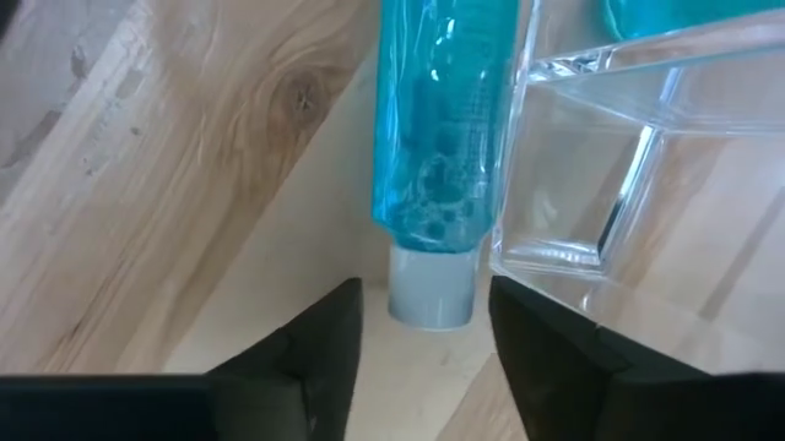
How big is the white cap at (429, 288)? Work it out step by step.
True size ≈ 2.2 cm
Edges: (391, 286), (474, 291)
Apparent size = sqrt((474 - 391)^2 + (291 - 286)^2) = 83 px
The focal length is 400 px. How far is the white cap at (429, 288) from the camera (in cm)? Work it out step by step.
Distance = focal length * true size / apparent size = 400 * 2.2 / 83 = 10.6 cm
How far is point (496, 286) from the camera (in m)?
0.101
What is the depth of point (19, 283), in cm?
8.3
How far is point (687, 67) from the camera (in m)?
0.139
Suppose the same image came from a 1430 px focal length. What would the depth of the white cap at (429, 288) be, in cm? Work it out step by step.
Distance = focal length * true size / apparent size = 1430 * 2.2 / 83 = 37.9 cm
